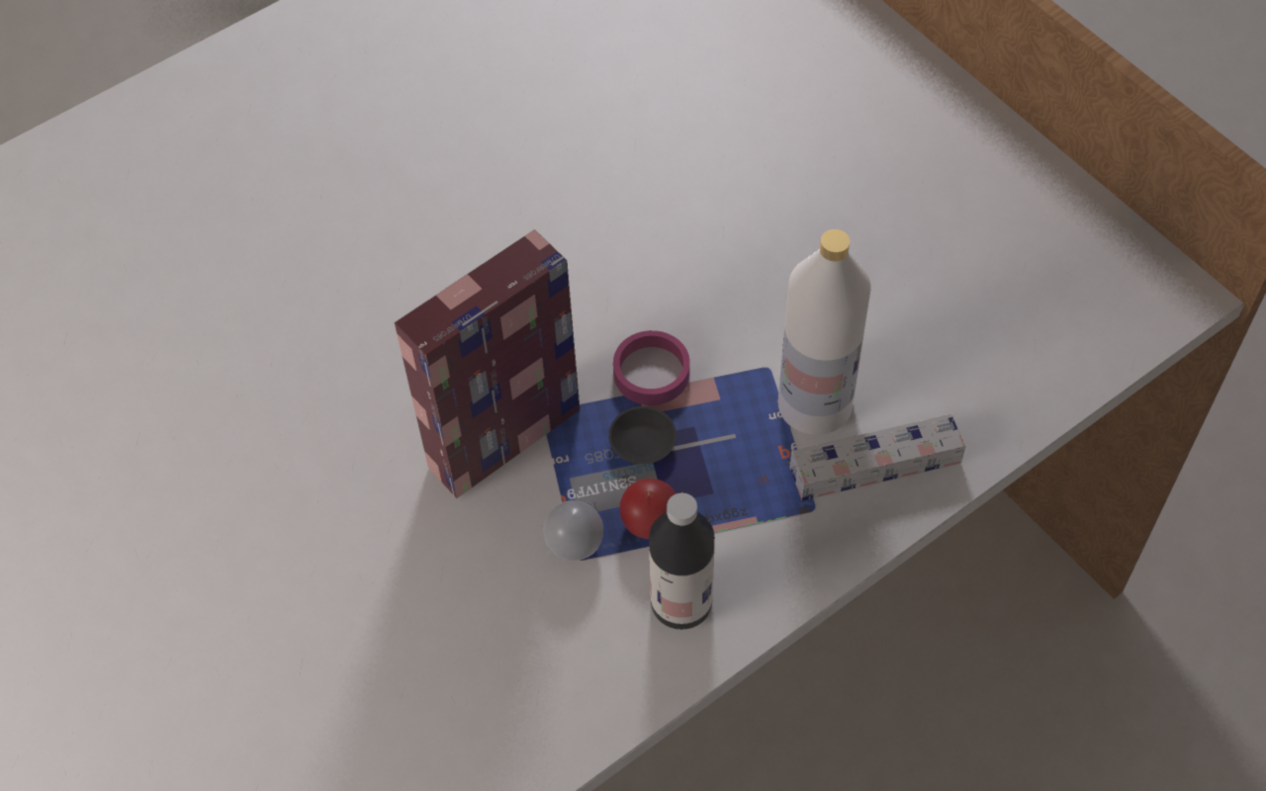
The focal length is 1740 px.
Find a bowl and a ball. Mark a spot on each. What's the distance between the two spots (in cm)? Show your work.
Bowl: pixel (642, 435), depth ≈ 203.8 cm
Ball: pixel (573, 530), depth ≈ 190.5 cm
Gap across the image ≈ 12.6 cm
Depth gap = 203.8 − 190.5 = 13.3 cm
Total distance = √(gap across the image² + depth gap²) = √(12.6² + 13.3²) = 18.3 cm
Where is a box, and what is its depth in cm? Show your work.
Pixel: (876, 457)
Edge pixels: (793, 476), (962, 437)
Size in pixels = √((962 − 793)² + (476 − 437)²) = 173 px
True size ≈ 20.0 cm
Depth = focal length × true size / size in pixels = 1740 × 20.0 / 173 = 201.2 cm
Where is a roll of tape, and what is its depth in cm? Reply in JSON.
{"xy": [646, 342], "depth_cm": 210.2}
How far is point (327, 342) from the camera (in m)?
2.126
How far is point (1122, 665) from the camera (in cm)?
272.7
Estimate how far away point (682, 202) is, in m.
2.234
